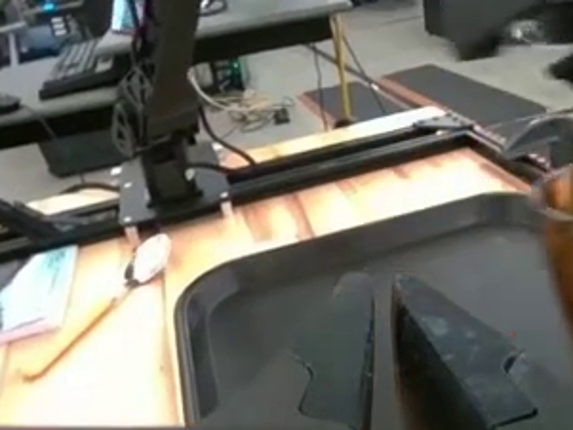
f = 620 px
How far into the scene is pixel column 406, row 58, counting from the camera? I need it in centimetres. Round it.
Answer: About 430 centimetres.
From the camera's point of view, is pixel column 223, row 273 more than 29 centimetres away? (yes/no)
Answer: Yes.
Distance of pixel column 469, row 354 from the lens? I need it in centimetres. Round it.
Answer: About 7 centimetres.
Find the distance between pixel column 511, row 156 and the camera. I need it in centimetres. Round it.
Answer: About 67 centimetres.
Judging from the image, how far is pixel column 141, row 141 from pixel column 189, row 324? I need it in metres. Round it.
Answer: About 0.26 metres.
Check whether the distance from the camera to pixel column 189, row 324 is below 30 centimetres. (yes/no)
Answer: No.
